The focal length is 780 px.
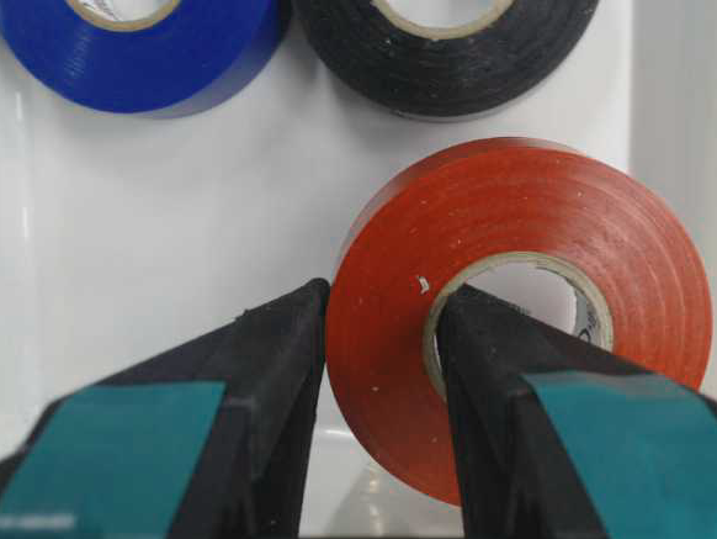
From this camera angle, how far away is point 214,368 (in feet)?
0.326

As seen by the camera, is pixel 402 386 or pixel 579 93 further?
pixel 579 93

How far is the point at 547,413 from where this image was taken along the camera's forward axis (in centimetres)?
8.0

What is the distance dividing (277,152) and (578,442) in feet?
0.452

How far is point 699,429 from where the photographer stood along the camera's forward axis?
7.4 centimetres

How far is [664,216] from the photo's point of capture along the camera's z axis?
4.91 inches

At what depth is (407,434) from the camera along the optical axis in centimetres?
13.6

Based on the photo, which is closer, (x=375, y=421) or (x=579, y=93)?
(x=375, y=421)

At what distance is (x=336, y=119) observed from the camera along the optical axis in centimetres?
19.5

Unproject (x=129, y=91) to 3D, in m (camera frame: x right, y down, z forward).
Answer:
(-0.054, -0.042, 0.184)

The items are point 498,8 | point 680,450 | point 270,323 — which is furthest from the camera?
point 498,8

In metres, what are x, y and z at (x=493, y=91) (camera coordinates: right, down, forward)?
(0.029, -0.038, 0.170)

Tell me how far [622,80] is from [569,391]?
0.124 meters

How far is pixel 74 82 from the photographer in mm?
186

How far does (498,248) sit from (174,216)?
105 millimetres

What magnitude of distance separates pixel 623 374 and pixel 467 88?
0.295 feet

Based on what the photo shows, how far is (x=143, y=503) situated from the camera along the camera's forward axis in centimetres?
7.1

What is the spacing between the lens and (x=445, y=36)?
170mm

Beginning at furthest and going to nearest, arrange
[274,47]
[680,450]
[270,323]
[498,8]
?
[274,47]
[498,8]
[270,323]
[680,450]

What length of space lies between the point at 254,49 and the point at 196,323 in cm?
7.2

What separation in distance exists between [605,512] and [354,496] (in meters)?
0.145

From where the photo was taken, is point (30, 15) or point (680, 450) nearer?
point (680, 450)

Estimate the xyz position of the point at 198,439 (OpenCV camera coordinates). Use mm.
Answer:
(-16, 17, 80)
